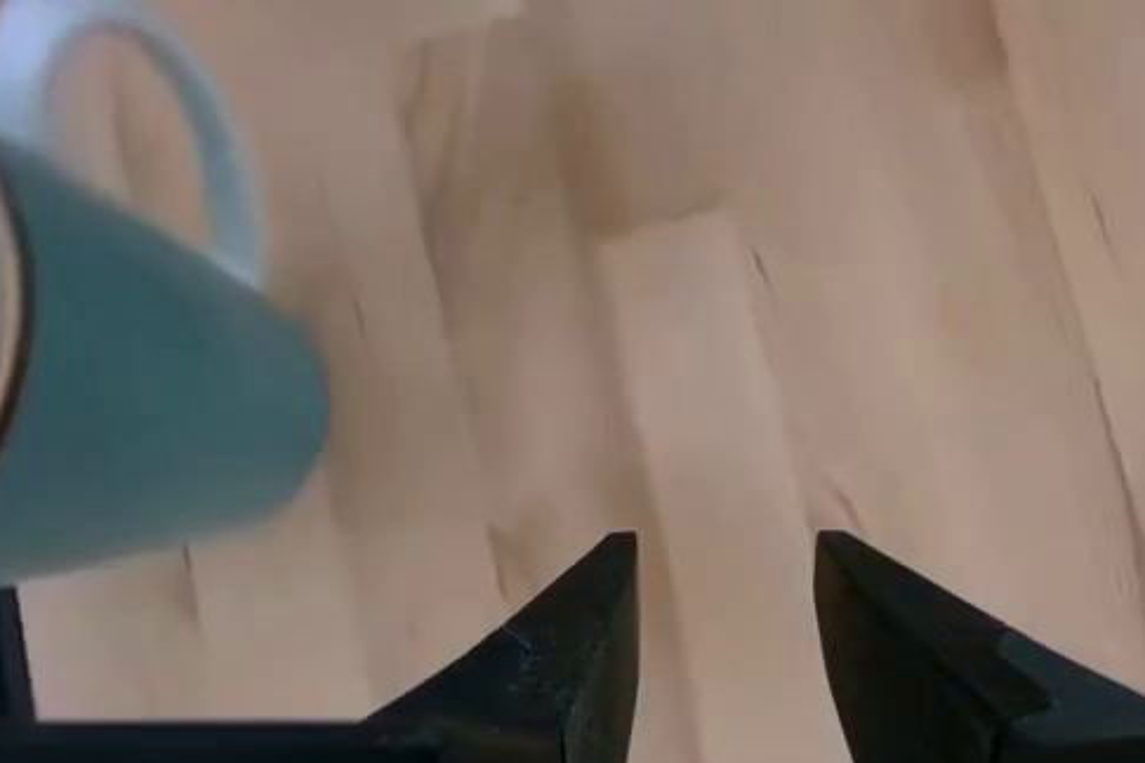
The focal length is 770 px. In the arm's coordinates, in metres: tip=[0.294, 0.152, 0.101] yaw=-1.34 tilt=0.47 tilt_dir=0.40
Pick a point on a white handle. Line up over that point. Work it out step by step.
White handle: at (1, 93)
Going straight down, the gripper lands at: (732, 532)
Offset right in the image ≈ -0.133 m
Offset up in the image ≈ 0.082 m
Image right, in the arm's axes = (cos(yaw), sin(yaw)) = (cos(-1.34), sin(-1.34)) = (0.229, -0.973)
Image up, in the arm's axes = (-sin(yaw), cos(yaw)) = (0.973, 0.229)
Move = offset right * image right + offset up * image up = -0.133 * (0.229, -0.973) + 0.082 * (0.973, 0.229) = (0.049, 0.148) m
Goal = tip + move = (0.294, 0.152) + (0.049, 0.148) = (0.343, 0.300) m
Distance to move = sqrt(0.049^2 + 0.148^2) = 0.156 m
Lined up to begin with (within 0.02 m)? 0.156 >= 0.02, so no
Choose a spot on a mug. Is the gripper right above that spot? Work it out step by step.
Mug: at (121, 396)
Going straight down, the gripper lands at: (732, 532)
Offset right in the image ≈ -0.113 m
Offset up in the image ≈ 0.028 m
Image right, in the arm's axes = (cos(yaw), sin(yaw)) = (cos(-1.34), sin(-1.34)) = (0.229, -0.973)
Image up, in the arm's axes = (-sin(yaw), cos(yaw)) = (0.973, 0.229)
Move = offset right * image right + offset up * image up = -0.113 * (0.229, -0.973) + 0.028 * (0.973, 0.229) = (0.001, 0.116) m
Goal = tip + move = (0.294, 0.152) + (0.001, 0.116) = (0.295, 0.268) m
Distance to move = sqrt(0.001^2 + 0.116^2) = 0.116 m
Lined up (within 0.02 m)? 0.116 >= 0.02, so no
